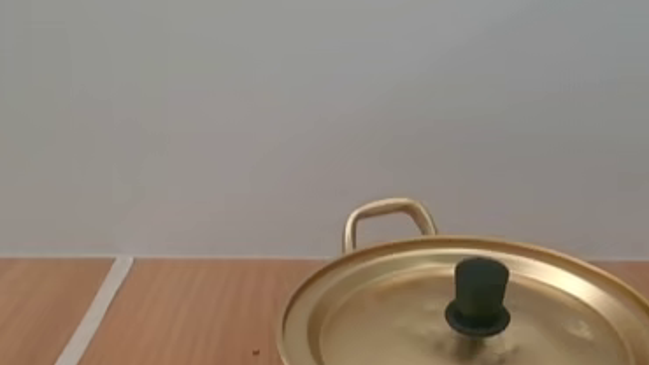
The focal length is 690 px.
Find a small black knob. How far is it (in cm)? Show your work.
Location: (479, 299)
Opposite edges: (477, 257), (477, 339)
Size in the image = 339 - 257 = 82 px
Real size ~ 3.5 cm
Distance from the camera = focal length * real size / size in the image = 690 * 3.5 / 82 = 29.5 cm
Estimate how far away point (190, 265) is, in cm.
48.4
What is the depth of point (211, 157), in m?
0.460
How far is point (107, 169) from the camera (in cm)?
46.0
